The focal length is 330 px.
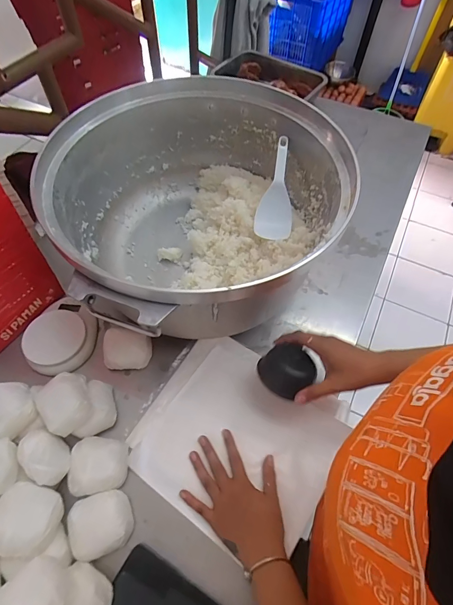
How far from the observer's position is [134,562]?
44.5 centimetres

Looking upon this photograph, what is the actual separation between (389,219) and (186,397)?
1.995 feet

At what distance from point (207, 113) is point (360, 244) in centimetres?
42.6

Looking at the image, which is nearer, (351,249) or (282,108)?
(282,108)

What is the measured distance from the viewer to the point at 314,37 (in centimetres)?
185.2

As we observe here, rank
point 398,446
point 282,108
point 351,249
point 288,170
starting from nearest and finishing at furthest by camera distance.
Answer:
point 398,446 < point 282,108 < point 288,170 < point 351,249

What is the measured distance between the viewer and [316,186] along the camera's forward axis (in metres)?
0.602

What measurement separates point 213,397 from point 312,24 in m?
2.005

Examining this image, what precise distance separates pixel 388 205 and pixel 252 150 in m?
0.345

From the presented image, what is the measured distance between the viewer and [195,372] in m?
0.575

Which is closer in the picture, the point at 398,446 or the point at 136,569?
the point at 398,446

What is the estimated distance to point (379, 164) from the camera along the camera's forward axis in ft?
2.601

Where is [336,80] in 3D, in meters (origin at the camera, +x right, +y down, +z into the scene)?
(0.674, -1.368, 2.099)

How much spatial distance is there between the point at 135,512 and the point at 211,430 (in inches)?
6.18

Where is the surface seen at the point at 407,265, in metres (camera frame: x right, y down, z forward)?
(0.920, -0.184, 1.721)

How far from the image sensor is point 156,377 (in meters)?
0.586

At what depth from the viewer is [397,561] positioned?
0.645ft

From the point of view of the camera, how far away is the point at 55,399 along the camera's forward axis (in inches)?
19.17

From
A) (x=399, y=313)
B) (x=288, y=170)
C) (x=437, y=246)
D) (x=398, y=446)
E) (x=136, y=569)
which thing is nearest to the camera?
(x=398, y=446)

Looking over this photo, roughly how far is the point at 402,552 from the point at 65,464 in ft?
1.460

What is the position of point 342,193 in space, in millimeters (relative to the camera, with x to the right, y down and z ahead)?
(172, -161, 502)

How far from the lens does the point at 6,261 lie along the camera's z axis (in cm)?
52.2

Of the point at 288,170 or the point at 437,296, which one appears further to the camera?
the point at 437,296
